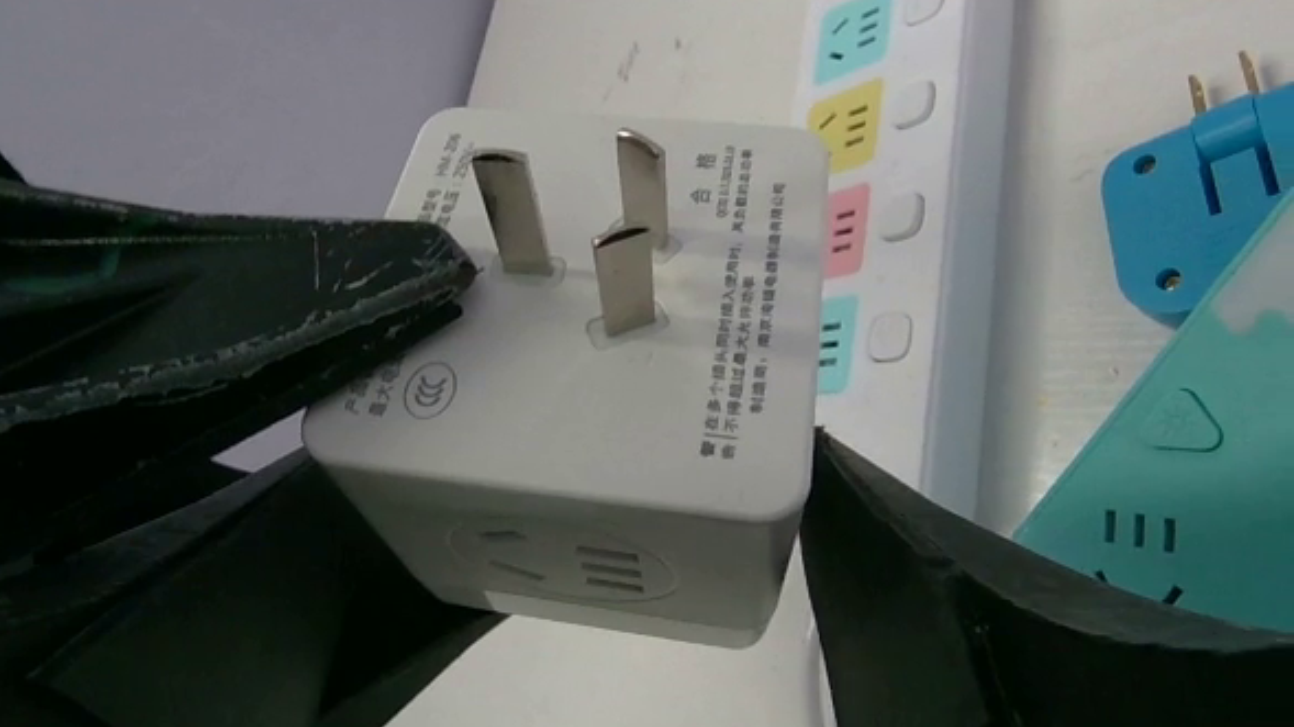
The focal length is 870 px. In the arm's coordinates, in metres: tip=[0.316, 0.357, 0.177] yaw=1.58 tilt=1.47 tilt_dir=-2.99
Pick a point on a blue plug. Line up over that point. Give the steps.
Blue plug: pixel (1189, 194)
Going straight down, the gripper lands at: (578, 456)
Error right in the picture ~ 0.064 m
Error up in the picture ~ 0.091 m
Picture right, in the arm's axes = (cos(yaw), sin(yaw)) = (cos(1.58), sin(1.58)) = (-0.009, 1.000)
Picture up, in the arm's axes = (-sin(yaw), cos(yaw)) = (-1.000, -0.009)
Move = error right * picture right + error up * picture up = 0.064 * (-0.009, 1.000) + 0.091 * (-1.000, -0.009) = (-0.092, 0.063) m
New position = tip + move = (0.316, 0.357) + (-0.092, 0.063) = (0.224, 0.420) m
Distance to move = sqrt((-0.092)**2 + 0.063**2) = 0.112 m
Lined up before the move (within 0.02 m)? 0.112 >= 0.02, so no
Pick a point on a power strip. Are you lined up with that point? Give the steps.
Power strip: pixel (906, 56)
Going straight down, the gripper lands at: (578, 456)
Error right in the picture ~ 0.006 m
Error up in the picture ~ 0.184 m
Picture right, in the arm's axes = (cos(yaw), sin(yaw)) = (cos(1.58), sin(1.58)) = (-0.009, 1.000)
Picture up, in the arm's axes = (-sin(yaw), cos(yaw)) = (-1.000, -0.009)
Move = error right * picture right + error up * picture up = 0.006 * (-0.009, 1.000) + 0.184 * (-1.000, -0.009) = (-0.184, 0.004) m
New position = tip + move = (0.316, 0.357) + (-0.184, 0.004) = (0.132, 0.361) m
Distance to move = sqrt((-0.184)**2 + 0.004**2) = 0.184 m
Lined up (within 0.02 m)? 0.184 >= 0.02, so no
